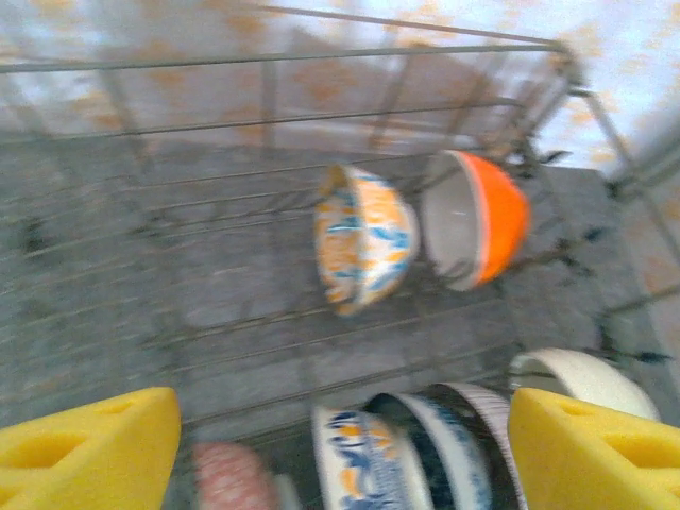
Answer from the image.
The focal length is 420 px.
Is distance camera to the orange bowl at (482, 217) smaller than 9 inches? no
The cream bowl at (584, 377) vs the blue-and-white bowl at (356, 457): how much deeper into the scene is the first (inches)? approximately 1.5 inches
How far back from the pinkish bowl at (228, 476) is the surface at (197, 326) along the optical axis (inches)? approximately 5.5 inches
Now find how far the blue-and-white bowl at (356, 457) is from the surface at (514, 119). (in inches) approximately 14.7 inches
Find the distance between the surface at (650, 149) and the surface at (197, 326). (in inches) approximately 21.9 inches
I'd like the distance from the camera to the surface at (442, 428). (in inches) approximately 10.1 inches
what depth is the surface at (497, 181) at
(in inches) approximately 12.1 inches
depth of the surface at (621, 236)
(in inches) approximately 19.7 inches
